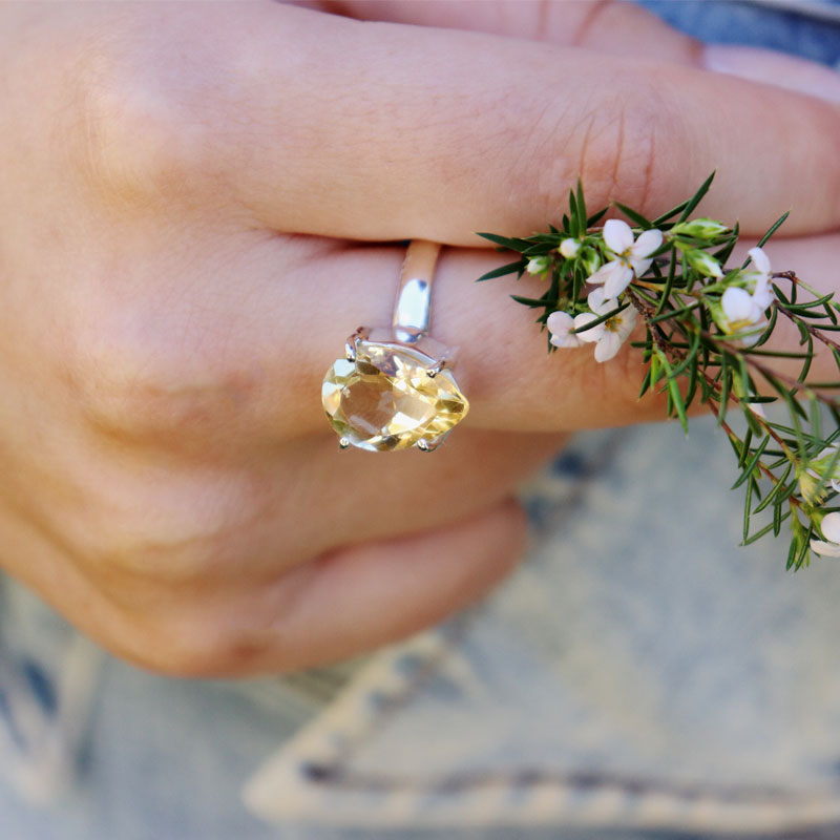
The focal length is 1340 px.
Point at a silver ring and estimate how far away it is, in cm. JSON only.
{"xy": [397, 374], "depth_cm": 13.5}
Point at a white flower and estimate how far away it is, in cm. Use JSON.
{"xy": [625, 256], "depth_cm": 12.0}
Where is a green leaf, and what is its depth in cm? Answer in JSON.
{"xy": [752, 463], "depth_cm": 11.5}
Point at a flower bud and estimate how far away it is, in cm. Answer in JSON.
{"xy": [699, 228], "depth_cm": 11.7}
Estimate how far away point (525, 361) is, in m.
0.142
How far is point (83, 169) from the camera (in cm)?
14.2
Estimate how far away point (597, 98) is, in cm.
13.4
